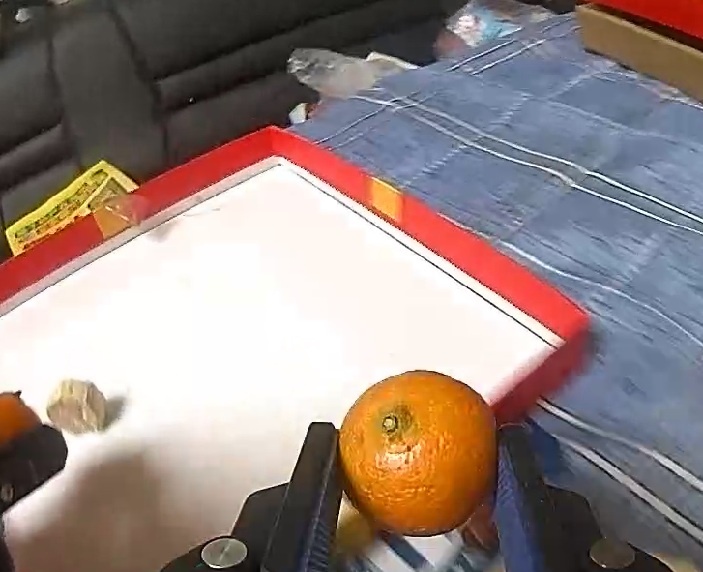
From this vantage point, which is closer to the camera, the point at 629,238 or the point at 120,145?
the point at 629,238

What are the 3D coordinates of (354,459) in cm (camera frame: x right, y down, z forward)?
(0.0, 3.1, 10.4)

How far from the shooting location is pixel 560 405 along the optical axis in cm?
22.0

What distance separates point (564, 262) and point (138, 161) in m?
0.993

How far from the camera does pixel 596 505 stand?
17.9 cm

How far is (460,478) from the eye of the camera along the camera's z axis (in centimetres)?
9.9

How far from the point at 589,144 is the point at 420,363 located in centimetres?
20.4

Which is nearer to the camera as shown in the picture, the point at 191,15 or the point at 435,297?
the point at 435,297

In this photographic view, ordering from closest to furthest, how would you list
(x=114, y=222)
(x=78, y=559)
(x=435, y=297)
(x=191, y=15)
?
(x=78, y=559) → (x=435, y=297) → (x=114, y=222) → (x=191, y=15)

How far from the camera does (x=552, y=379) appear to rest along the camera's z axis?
21.8cm

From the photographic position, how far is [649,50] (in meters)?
0.396

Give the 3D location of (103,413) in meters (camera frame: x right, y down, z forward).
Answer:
(-0.112, 0.056, 0.248)

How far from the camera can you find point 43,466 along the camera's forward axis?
0.570ft

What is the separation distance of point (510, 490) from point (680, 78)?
0.411 metres

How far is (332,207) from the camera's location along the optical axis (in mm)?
347

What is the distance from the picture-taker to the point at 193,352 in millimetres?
277

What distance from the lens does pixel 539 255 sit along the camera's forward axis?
0.943 ft

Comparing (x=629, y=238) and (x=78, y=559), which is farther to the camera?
(x=629, y=238)

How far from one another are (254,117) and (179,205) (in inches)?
30.93

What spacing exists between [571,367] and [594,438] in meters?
0.034

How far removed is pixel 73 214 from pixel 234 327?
765 mm

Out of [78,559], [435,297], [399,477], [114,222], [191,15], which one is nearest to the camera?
[399,477]

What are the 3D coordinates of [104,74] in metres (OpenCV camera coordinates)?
(-0.490, -0.412, 1.044)
